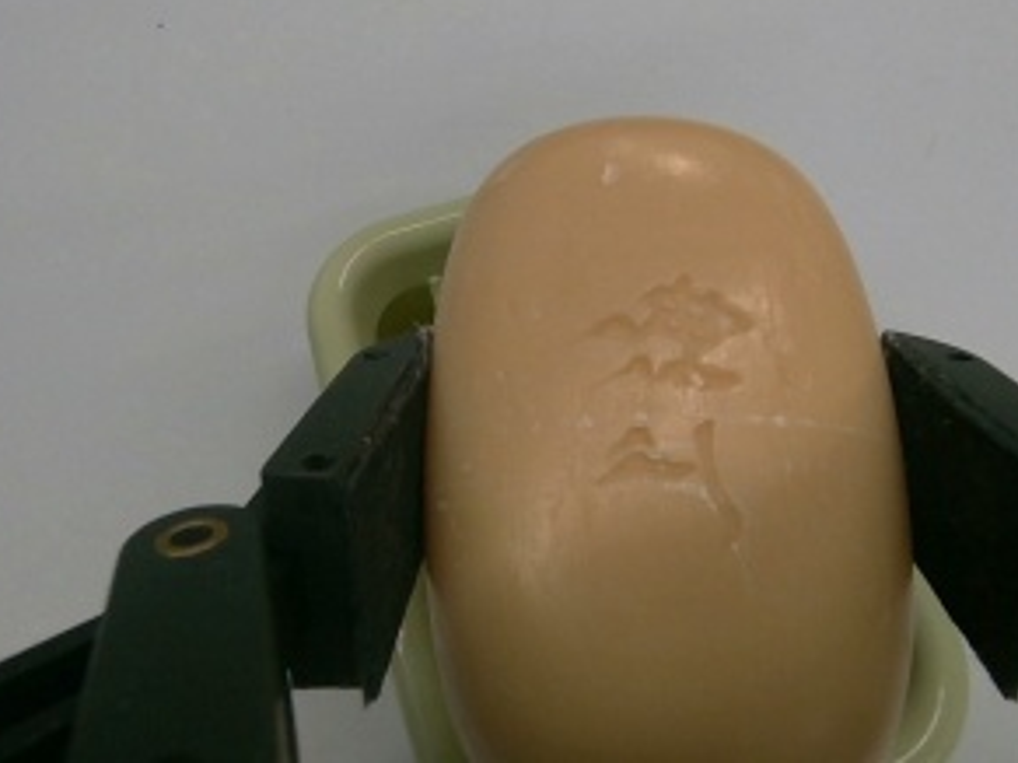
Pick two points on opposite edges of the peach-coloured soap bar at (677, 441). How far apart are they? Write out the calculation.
Actual size ≈ 5.1 cm
Edges: (432, 441), (897, 441)
Apparent size = 897 - 432 = 465 px
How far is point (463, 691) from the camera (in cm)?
7.6
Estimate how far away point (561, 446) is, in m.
0.08
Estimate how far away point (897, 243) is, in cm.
18.5
